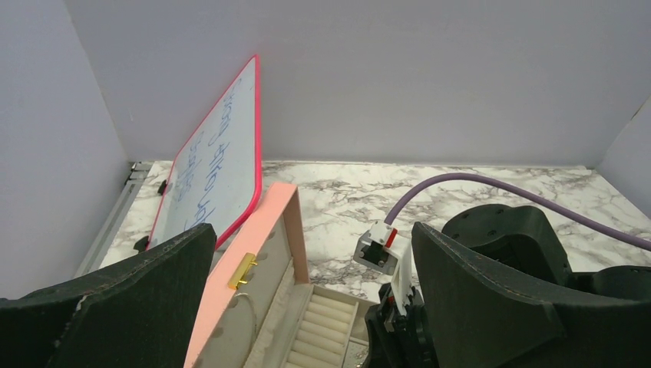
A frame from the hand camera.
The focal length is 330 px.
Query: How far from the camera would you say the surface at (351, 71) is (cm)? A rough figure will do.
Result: 66
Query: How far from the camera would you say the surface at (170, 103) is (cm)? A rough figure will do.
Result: 67
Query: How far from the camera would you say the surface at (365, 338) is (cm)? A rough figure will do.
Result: 40
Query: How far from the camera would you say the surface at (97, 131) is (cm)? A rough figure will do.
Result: 63
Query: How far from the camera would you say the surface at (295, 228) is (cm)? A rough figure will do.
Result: 38
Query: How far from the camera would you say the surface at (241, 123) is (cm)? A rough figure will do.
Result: 46
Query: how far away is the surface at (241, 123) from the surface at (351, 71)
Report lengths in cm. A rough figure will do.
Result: 29
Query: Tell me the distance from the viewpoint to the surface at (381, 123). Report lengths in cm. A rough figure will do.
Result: 74
